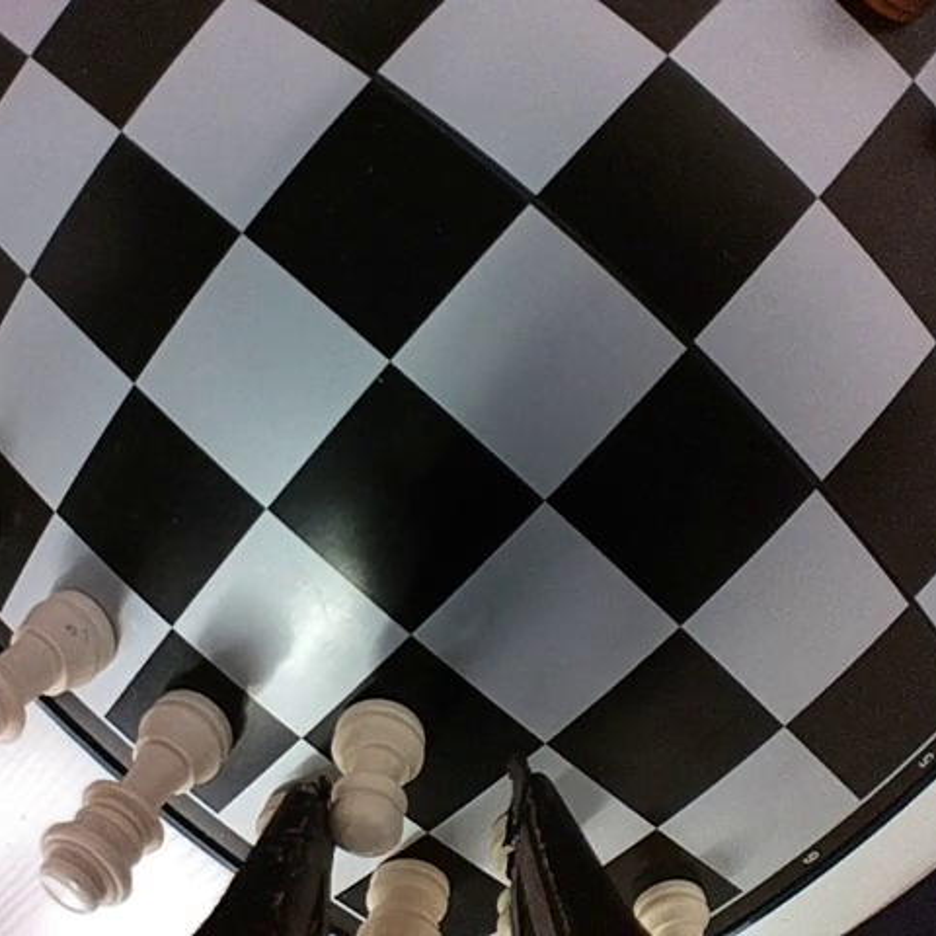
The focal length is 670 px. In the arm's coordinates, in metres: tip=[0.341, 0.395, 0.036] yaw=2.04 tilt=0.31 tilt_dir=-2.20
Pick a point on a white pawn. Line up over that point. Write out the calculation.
White pawn: at (373, 765)
Where the gripper would land: (418, 804)
Error right in the picture ≈ -0.008 m
Error up in the picture ≈ 0.003 m
Picture right, in the arm's axes = (cos(yaw), sin(yaw)) = (cos(2.04), sin(2.04)) = (-0.452, 0.892)
Picture up, in the arm's axes = (-sin(yaw), cos(yaw)) = (-0.892, -0.452)
Move = error right * picture right + error up * picture up = -0.008 * (-0.452, 0.892) + 0.003 * (-0.892, -0.452) = (0.001, -0.008) m
Target = tip + move = (0.341, 0.395) + (0.001, -0.008) = (0.342, 0.387) m
Distance to move = sqrt(0.001^2 + (-0.008)^2) = 0.008 m
Lined up to begin with (within 0.02 m)? 0.008 < 0.02, so yes
